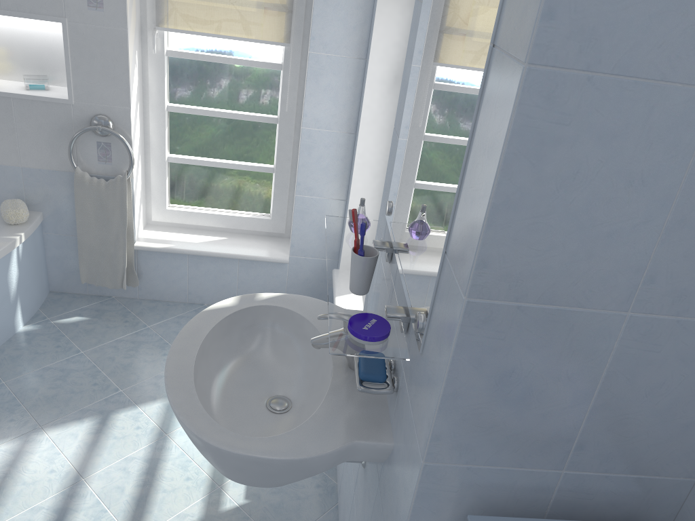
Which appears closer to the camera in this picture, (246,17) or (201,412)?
(201,412)

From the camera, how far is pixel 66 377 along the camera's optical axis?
8.36 feet

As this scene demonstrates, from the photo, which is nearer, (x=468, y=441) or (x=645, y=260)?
(x=645, y=260)

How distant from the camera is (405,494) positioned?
113 cm

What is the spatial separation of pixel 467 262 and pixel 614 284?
217mm

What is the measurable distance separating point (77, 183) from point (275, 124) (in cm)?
96

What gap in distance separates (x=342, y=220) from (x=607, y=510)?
91 centimetres

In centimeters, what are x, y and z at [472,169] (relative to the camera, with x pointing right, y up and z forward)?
(19, 14, 90)

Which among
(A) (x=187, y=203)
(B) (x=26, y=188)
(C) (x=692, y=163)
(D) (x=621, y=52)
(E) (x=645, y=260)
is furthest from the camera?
(A) (x=187, y=203)

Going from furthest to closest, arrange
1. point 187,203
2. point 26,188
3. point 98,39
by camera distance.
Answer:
point 187,203, point 26,188, point 98,39

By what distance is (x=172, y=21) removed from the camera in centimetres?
267

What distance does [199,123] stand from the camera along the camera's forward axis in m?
2.92

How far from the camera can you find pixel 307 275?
3.12 m

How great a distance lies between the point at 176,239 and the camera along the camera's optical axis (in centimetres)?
305

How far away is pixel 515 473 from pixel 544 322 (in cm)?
32

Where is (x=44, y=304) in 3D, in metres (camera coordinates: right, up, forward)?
(-1.50, -0.22, 2.99)

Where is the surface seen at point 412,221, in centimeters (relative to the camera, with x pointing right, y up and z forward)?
(14, 8, 128)

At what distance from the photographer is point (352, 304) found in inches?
49.3

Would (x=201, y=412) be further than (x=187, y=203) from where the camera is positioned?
No

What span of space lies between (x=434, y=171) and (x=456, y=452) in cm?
50

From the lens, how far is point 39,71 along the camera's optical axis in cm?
277

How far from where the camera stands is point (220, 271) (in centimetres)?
308

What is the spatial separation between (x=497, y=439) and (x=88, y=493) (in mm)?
1625
